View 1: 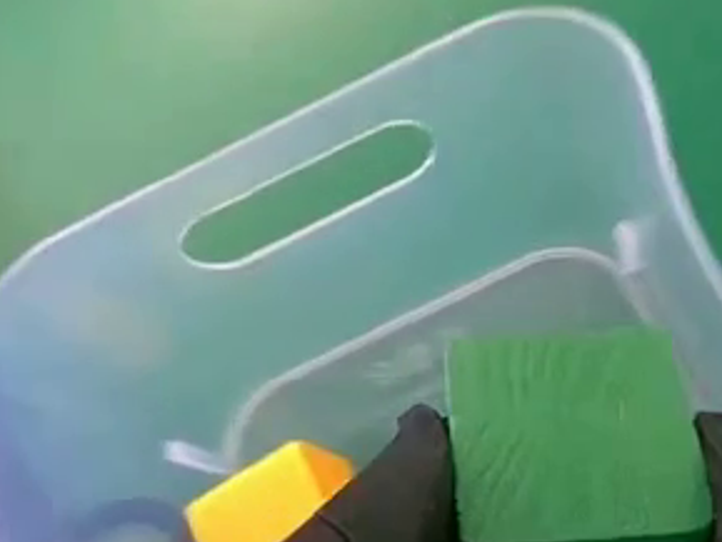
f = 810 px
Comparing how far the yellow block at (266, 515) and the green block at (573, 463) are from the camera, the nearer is the green block.
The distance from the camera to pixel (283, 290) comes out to 9.8 inches.
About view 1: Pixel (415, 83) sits 10.2 inches from the camera.
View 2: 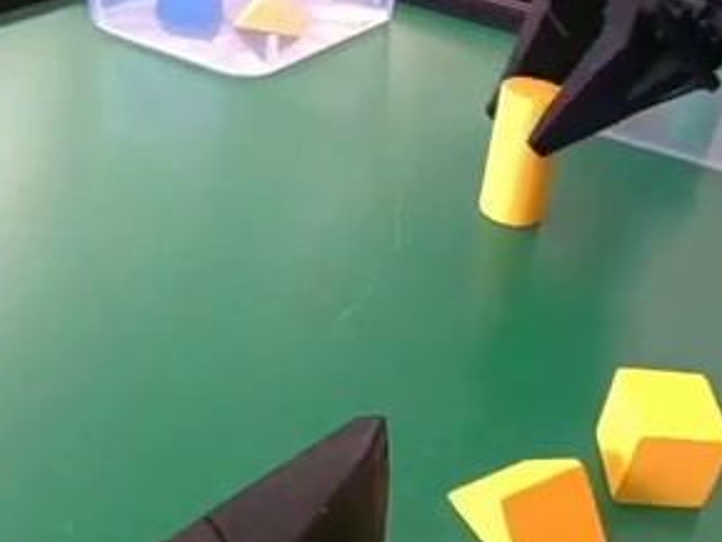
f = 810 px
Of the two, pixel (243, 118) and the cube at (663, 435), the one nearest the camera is the cube at (663, 435).
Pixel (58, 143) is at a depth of 15.8 inches.
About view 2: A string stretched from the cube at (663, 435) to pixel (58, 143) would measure 12.0 inches.
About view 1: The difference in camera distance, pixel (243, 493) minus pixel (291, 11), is -4.0 inches.
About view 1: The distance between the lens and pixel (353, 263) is 9.6 inches.
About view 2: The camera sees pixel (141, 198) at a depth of 14.5 inches.
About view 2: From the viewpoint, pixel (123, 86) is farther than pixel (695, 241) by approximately 3.4 inches.
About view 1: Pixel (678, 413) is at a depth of 3.6 inches.
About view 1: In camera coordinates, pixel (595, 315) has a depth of 8.3 inches.
